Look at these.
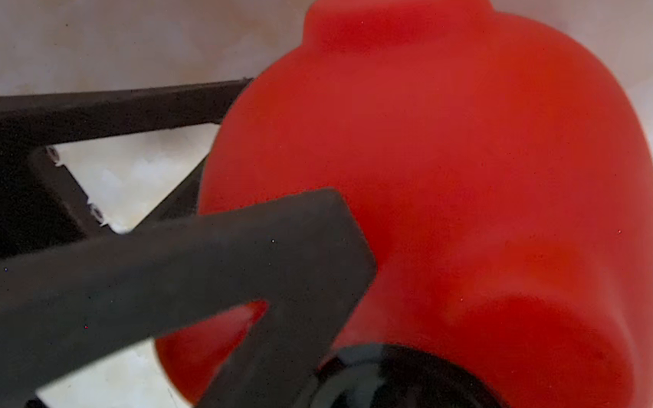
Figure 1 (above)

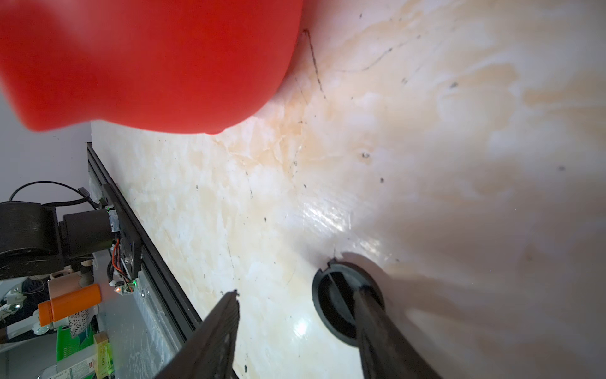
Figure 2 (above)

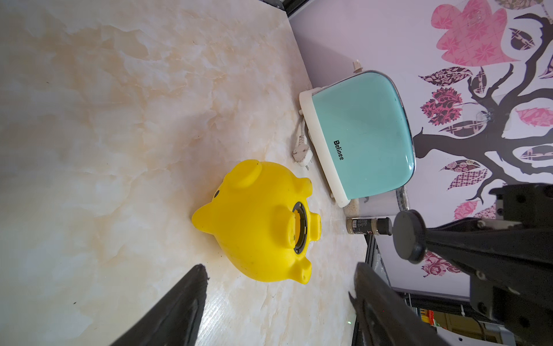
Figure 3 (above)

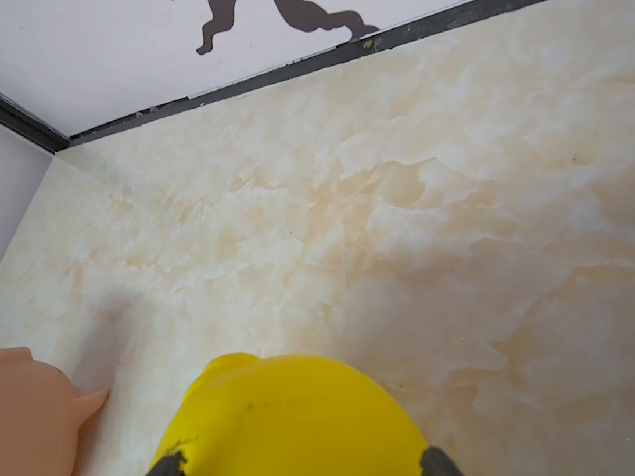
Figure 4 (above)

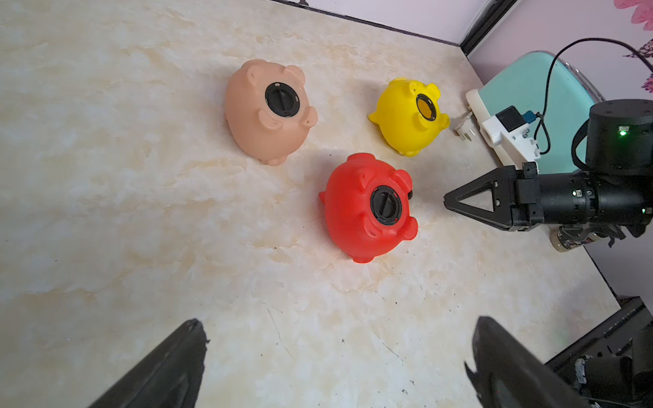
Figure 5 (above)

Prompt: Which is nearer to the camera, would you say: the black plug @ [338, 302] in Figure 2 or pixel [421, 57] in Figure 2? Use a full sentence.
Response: From the camera's viewpoint, the closer of the black plug @ [338, 302] in Figure 2 and pixel [421, 57] in Figure 2 is pixel [421, 57] in Figure 2.

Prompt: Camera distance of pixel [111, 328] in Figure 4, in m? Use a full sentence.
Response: From the lens, pixel [111, 328] in Figure 4 is about 0.339 m away.

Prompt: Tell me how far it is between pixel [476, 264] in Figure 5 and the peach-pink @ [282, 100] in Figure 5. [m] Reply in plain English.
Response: Straight-line distance, pixel [476, 264] in Figure 5 to the peach-pink @ [282, 100] in Figure 5: 0.382 m.

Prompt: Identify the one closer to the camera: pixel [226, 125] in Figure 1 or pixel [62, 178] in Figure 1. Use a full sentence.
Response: Looking at pixel [226, 125] in Figure 1 and pixel [62, 178] in Figure 1, what sits nearer the lens is pixel [226, 125] in Figure 1.

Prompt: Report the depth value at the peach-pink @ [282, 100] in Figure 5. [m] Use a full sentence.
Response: Seen from the camera, the peach-pink @ [282, 100] in Figure 5 lies at a depth of 0.342 m.

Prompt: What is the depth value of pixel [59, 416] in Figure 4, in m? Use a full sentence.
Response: Pixel [59, 416] in Figure 4 has a depth from the camera of 0.262 m.

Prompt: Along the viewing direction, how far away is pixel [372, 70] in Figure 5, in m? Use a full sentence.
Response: The range from the camera to pixel [372, 70] in Figure 5 is 0.594 m.

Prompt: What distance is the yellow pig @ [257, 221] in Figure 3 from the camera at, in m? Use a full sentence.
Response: The yellow pig @ [257, 221] in Figure 3 sits 0.164 m from the camera.

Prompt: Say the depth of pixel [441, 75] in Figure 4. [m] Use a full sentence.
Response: Measured from the camera, pixel [441, 75] in Figure 4 is 0.242 m away.

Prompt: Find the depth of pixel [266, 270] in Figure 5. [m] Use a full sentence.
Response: The distance between the lens and pixel [266, 270] in Figure 5 is 0.355 m.

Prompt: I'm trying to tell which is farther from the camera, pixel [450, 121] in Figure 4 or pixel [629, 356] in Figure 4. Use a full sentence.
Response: Of the two, pixel [450, 121] in Figure 4 and pixel [629, 356] in Figure 4, the farther is pixel [450, 121] in Figure 4.

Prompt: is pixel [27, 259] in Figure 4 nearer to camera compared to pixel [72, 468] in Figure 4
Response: no

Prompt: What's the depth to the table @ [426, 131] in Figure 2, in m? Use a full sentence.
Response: The distance between the lens and the table @ [426, 131] in Figure 2 is 0.079 m.

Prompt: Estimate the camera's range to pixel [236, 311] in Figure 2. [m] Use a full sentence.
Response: Pixel [236, 311] in Figure 2 lies at roughly 0.094 m from the camera.

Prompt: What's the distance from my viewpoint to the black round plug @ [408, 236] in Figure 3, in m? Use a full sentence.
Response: In camera coordinates, the black round plug @ [408, 236] in Figure 3 has a depth of 0.150 m.

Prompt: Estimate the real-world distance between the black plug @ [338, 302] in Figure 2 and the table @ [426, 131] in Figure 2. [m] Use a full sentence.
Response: In the real scene, the black plug @ [338, 302] in Figure 2 and the table @ [426, 131] in Figure 2 are separated by 0.083 m, point to point.

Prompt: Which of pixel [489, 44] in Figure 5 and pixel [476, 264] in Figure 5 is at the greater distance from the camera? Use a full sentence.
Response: Of pixel [489, 44] in Figure 5 and pixel [476, 264] in Figure 5, the more remote from the camera is pixel [489, 44] in Figure 5.

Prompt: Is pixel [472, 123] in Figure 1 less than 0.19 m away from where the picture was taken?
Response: yes

